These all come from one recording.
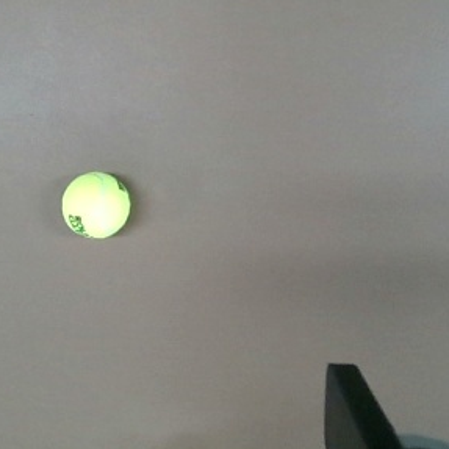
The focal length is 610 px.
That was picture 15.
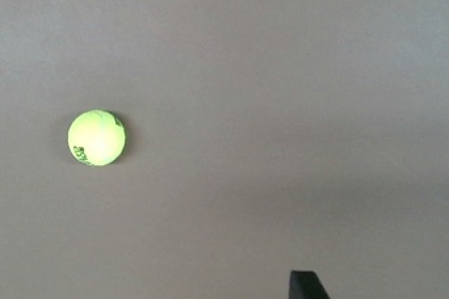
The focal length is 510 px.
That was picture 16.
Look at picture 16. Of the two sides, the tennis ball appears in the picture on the left.
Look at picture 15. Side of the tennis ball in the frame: left.
